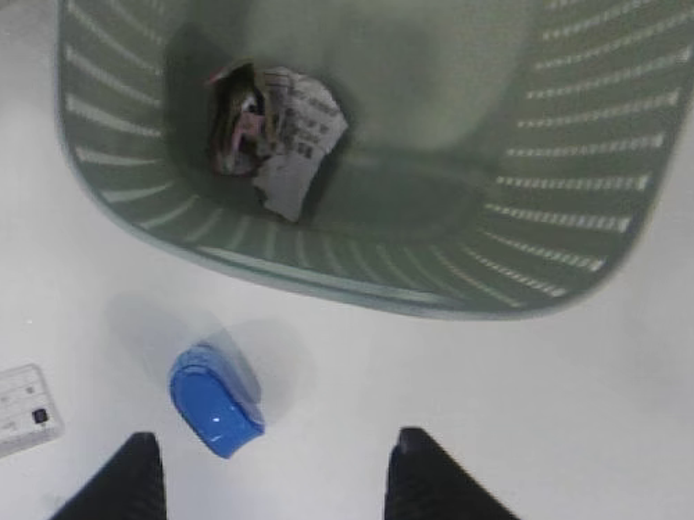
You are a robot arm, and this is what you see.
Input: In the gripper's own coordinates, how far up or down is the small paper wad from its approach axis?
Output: Up by 3.2 centimetres.
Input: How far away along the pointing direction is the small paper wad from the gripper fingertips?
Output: 14.4 centimetres.
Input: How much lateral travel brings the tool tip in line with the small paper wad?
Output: Right by 1.7 centimetres.
